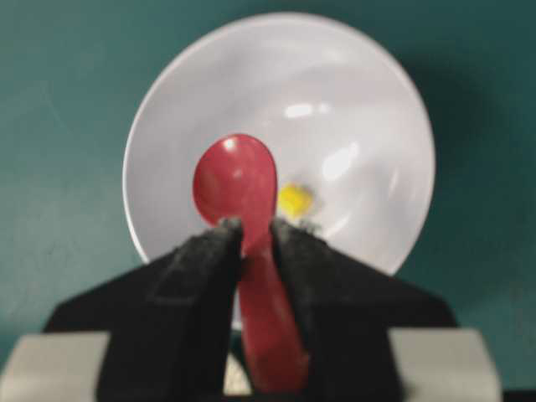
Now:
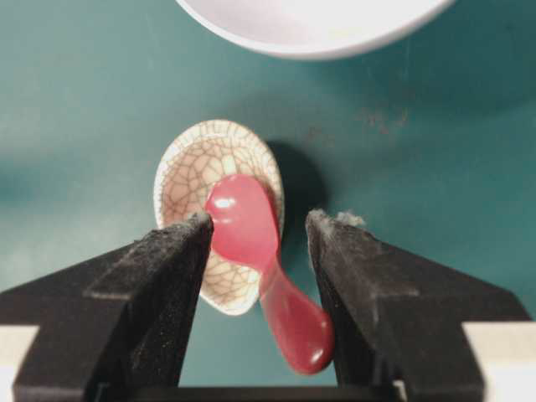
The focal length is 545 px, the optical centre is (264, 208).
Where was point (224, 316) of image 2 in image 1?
out of view
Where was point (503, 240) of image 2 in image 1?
out of view
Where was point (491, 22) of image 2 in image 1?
[424, 246]
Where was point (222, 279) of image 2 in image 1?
out of view
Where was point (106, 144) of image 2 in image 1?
hidden
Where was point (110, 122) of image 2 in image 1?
hidden
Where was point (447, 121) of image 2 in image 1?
hidden
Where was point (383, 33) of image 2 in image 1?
hidden
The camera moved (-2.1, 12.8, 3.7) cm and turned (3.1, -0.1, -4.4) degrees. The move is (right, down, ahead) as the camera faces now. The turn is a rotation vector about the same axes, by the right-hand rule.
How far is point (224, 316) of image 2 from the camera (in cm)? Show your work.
In image 1: out of view, so can't triangulate
Depth ~ 26.7 cm
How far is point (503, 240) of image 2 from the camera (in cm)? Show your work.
In image 1: out of view, so can't triangulate
Depth ~ 23.6 cm
